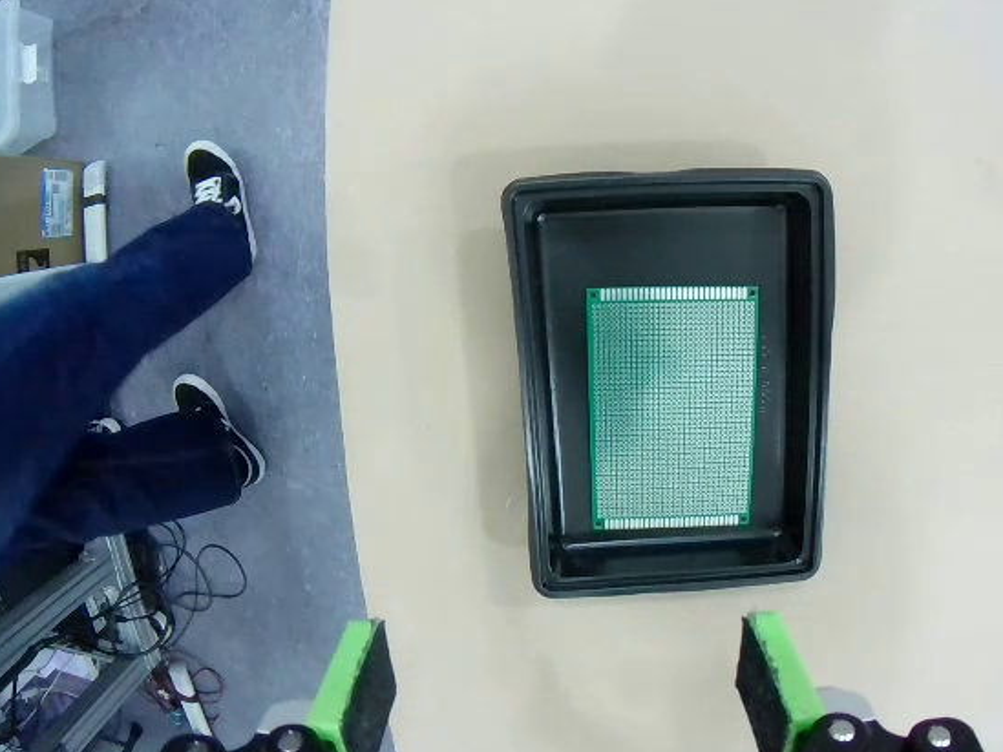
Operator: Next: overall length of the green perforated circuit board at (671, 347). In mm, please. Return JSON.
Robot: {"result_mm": 118}
